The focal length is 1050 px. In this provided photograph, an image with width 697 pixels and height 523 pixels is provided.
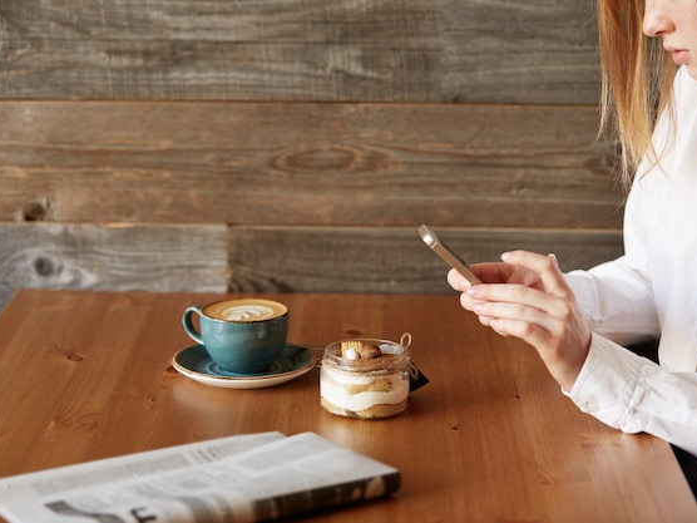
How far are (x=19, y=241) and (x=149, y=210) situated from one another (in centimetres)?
25

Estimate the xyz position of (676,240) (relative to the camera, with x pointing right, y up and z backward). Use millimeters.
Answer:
(489, 32, -1569)

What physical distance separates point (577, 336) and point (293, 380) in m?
0.37

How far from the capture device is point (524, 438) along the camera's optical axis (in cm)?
121

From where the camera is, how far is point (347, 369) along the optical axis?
123cm

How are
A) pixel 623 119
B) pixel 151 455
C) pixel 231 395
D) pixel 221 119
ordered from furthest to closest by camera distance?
pixel 221 119 → pixel 623 119 → pixel 231 395 → pixel 151 455

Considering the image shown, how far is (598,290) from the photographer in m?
1.60

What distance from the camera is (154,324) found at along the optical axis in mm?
1619

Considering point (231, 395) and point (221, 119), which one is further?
point (221, 119)

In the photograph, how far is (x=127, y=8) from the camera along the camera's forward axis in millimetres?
1820

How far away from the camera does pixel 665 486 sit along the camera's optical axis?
1090 millimetres

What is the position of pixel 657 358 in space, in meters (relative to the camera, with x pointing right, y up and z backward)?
(0.49, -0.15, -1.67)

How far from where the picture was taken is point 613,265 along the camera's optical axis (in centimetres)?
169

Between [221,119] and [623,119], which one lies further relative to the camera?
[221,119]

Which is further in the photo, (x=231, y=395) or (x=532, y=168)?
(x=532, y=168)

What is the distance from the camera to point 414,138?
1.88 m

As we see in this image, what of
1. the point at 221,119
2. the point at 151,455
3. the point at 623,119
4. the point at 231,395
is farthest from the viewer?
the point at 221,119

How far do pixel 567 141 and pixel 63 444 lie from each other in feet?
3.57

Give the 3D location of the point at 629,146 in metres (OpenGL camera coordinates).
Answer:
(0.44, 0.18, -1.64)

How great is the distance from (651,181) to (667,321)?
223 mm

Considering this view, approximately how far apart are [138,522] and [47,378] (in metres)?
0.51

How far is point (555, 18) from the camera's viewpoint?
182 centimetres

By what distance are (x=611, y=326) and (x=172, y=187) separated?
81cm
